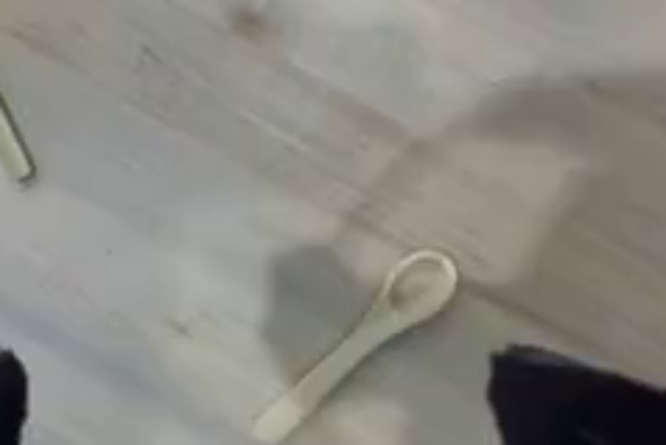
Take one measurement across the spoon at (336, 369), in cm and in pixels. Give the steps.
Actual size ≈ 10.9 cm
Endpoints: (266, 440), (448, 258)
Size in the image = √((448 - 266)² + (440 - 258)²) = 257 px
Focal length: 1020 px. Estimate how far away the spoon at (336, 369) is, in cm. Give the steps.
Depth = focal length × actual size / size in the image = 1020 × 10.9 / 257 = 43.3 cm
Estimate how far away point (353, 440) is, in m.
0.434
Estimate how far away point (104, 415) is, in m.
0.456
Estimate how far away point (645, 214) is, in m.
0.394
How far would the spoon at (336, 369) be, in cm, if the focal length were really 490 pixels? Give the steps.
Depth = focal length × actual size / size in the image = 490 × 10.9 / 257 = 20.8 cm
